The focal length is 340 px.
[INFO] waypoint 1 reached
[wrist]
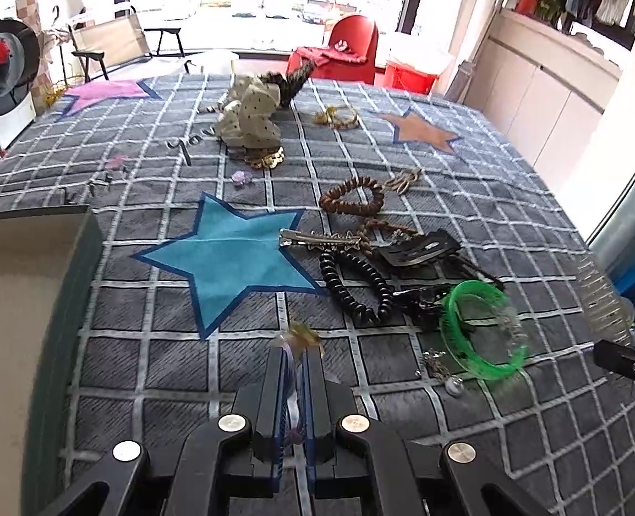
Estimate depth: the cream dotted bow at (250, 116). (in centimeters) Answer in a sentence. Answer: It's about 31.0 cm away.
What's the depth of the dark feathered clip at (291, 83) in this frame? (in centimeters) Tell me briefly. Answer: About 38.4 cm.
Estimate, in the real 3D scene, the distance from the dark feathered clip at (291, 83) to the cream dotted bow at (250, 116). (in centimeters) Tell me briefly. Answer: Straight line: 11.3 cm.
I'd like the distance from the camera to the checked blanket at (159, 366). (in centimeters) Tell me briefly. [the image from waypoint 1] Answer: Around 17.4 cm.
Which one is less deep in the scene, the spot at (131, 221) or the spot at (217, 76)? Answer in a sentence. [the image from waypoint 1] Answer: It looks like the spot at (131, 221) is nearer.
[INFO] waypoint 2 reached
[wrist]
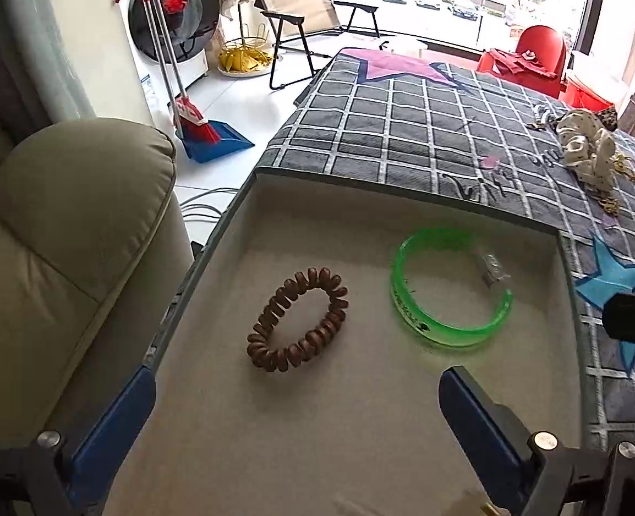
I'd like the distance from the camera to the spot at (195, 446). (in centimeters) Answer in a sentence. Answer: It's 13.7 cm away.
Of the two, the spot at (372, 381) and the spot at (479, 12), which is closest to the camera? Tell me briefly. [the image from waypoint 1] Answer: The spot at (372, 381), it seems.
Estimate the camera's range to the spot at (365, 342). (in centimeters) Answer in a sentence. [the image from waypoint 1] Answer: Its depth is about 21.0 cm.
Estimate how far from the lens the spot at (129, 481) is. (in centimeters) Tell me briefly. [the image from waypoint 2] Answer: Approximately 11.2 cm.
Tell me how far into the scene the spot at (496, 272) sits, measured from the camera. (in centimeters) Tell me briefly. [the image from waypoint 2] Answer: Somewhere near 18.8 cm.
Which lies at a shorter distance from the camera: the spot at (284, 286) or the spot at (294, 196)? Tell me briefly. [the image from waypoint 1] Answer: Looks like the spot at (284, 286).
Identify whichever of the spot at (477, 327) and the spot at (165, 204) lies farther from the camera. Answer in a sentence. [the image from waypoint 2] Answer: The spot at (165, 204) lies farther out.
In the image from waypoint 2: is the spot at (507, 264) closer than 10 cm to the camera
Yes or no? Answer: no
